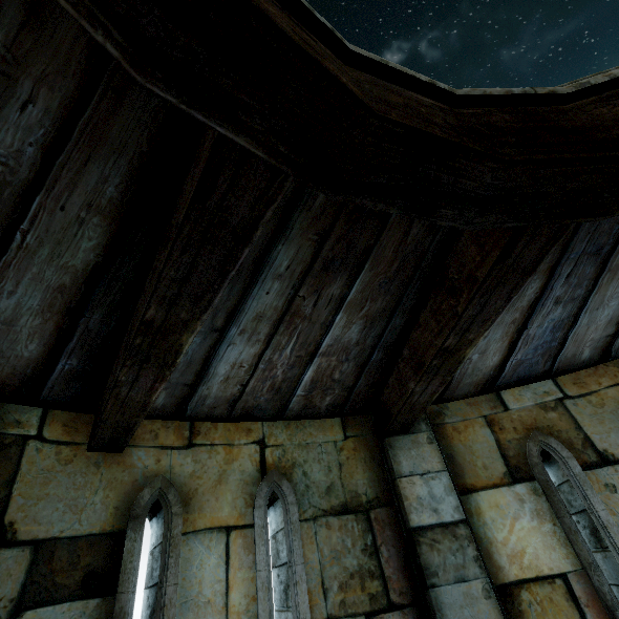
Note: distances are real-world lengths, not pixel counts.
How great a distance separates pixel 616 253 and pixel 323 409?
2.40m

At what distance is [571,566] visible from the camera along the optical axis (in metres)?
2.67

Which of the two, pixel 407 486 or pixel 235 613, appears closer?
pixel 235 613

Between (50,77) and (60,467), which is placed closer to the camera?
(50,77)

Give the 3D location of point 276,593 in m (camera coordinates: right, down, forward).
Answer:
(-0.28, 2.34, 2.80)

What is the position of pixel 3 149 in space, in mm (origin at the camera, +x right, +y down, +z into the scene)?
(-990, -518, 1057)

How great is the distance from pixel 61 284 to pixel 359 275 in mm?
1441

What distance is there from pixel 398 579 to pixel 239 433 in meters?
1.69

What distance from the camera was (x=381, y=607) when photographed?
2528 mm

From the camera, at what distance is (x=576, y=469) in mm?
2962

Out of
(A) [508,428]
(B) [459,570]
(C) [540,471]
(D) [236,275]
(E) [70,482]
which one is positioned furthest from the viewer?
(A) [508,428]

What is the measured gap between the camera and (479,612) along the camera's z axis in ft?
8.07

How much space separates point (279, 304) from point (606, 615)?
3253mm

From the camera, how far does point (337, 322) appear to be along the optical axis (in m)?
2.11

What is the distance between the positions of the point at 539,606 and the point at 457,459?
1.08 metres

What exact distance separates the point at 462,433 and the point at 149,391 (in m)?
2.92

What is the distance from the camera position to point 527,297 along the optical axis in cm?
221

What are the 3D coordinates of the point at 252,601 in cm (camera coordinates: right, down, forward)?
(-40, 204, 236)

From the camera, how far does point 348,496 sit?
117 inches

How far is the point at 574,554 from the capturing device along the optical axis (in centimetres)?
270

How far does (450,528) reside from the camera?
9.09 feet

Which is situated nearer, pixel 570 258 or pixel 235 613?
pixel 570 258

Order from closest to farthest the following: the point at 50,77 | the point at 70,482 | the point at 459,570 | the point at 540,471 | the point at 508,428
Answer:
the point at 50,77
the point at 70,482
the point at 459,570
the point at 540,471
the point at 508,428
